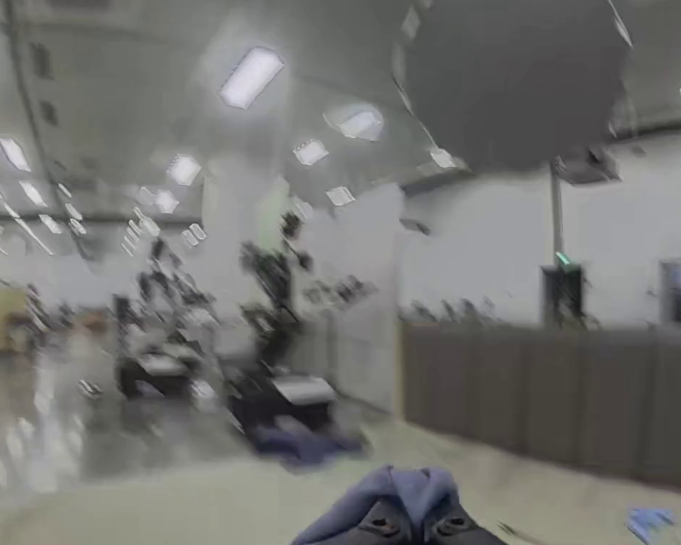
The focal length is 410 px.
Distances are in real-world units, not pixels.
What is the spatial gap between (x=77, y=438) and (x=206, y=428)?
0.99 m

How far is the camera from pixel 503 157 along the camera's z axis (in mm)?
1326

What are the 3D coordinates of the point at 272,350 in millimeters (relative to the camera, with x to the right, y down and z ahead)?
(-477, 523, 2761)

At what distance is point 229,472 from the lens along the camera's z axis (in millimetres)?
904

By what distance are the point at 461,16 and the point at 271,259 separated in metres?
2.00

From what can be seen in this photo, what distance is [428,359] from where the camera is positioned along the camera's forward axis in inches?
46.96

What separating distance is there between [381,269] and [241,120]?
4.91 meters

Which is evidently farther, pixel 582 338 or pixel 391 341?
pixel 391 341

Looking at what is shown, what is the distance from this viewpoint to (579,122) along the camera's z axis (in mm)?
1122

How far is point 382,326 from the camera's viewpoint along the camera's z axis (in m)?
3.15

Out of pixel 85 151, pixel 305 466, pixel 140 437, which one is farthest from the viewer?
pixel 85 151

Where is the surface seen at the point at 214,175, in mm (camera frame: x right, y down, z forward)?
(-2114, -1632, 6588)

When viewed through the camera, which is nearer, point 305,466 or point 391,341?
point 305,466

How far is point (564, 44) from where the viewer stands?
3.492 ft

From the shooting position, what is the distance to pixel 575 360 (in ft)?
2.62

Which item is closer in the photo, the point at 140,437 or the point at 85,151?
the point at 140,437

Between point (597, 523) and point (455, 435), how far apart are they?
574mm

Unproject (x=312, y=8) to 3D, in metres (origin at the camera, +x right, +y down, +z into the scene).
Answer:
(-0.575, -3.949, 5.402)

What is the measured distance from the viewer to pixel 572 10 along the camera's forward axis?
39.73 inches

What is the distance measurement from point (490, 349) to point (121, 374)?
12.224 feet

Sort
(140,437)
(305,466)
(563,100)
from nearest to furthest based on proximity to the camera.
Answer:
(305,466), (563,100), (140,437)

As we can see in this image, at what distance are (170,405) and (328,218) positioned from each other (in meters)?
2.32

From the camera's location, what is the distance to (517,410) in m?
0.91
